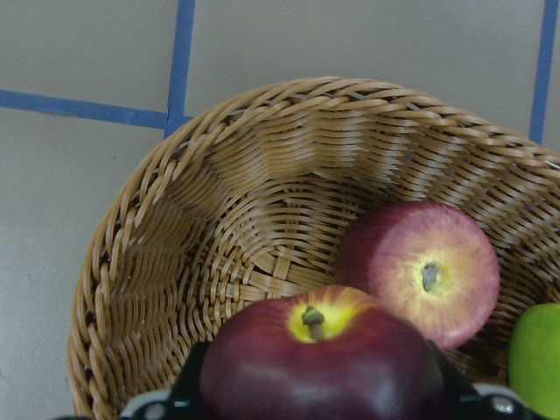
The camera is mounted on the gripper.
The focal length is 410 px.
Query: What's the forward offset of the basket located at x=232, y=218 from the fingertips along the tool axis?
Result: 7.5 centimetres.
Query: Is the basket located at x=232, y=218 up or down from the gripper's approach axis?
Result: Up.
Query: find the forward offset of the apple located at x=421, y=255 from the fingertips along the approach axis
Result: 2.9 centimetres.
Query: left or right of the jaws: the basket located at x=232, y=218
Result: Left.
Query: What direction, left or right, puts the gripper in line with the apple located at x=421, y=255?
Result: Right.
